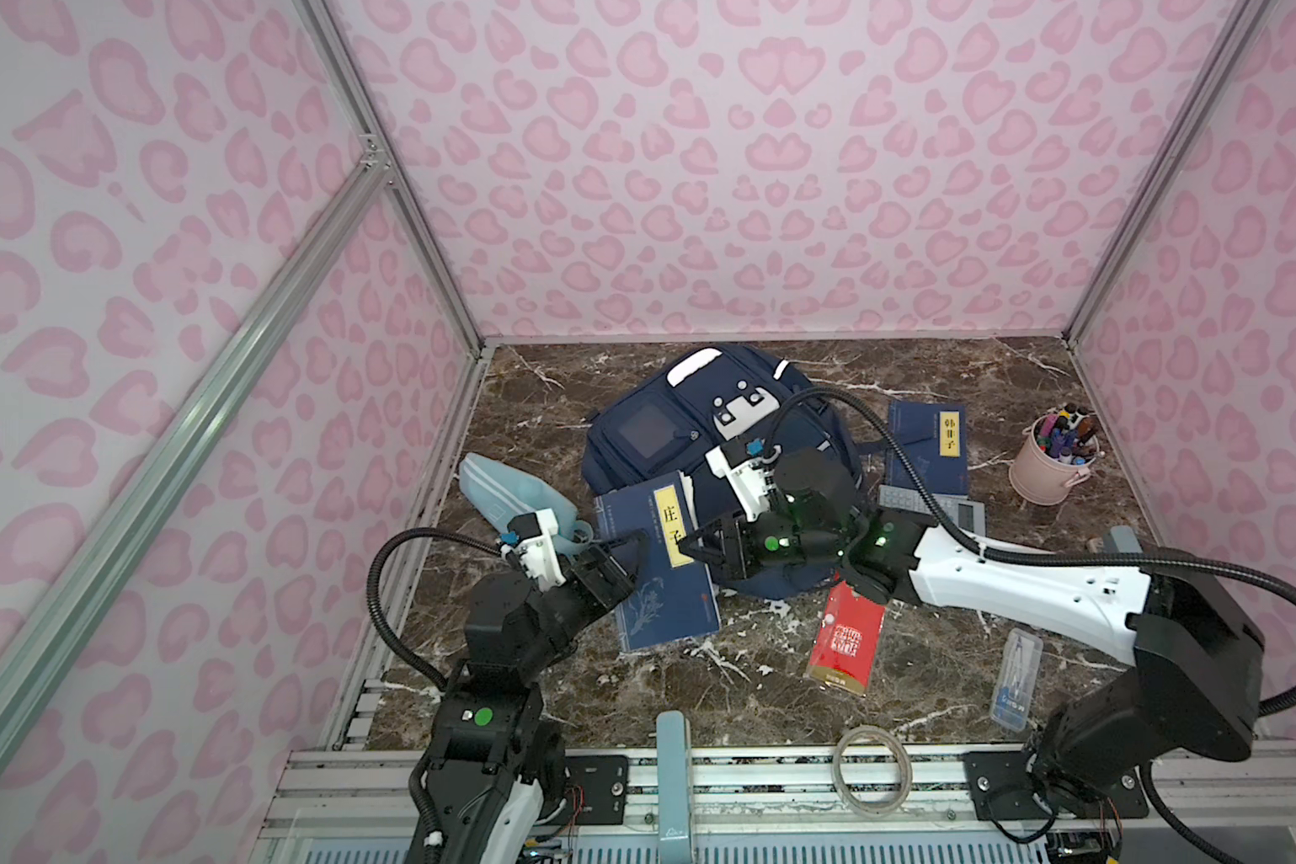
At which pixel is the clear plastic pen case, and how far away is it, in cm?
(1015, 689), 80.7 cm
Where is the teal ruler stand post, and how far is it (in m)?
(674, 731), 0.740 m
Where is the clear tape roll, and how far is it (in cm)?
(908, 770), 74.2 cm
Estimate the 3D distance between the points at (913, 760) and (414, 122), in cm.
111.5
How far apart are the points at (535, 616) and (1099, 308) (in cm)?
110.8
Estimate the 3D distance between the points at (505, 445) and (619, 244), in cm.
39.9
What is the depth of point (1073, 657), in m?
0.85
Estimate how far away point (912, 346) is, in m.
1.22
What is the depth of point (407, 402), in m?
1.06
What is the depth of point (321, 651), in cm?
84.0
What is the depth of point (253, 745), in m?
0.72
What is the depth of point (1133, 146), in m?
0.97
